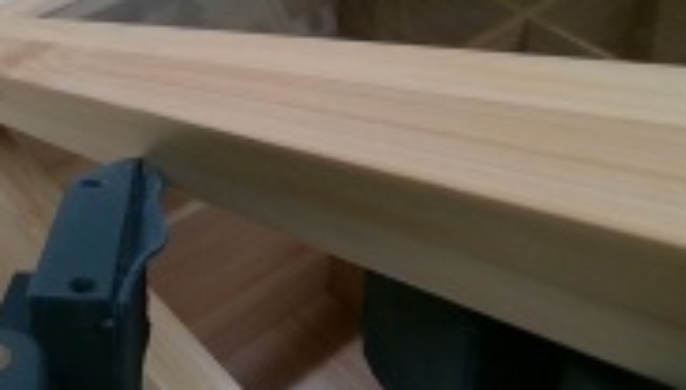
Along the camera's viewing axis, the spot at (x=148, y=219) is 97 mm out.
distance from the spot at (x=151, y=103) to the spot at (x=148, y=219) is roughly 27 mm
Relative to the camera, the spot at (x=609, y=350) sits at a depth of 73 mm.
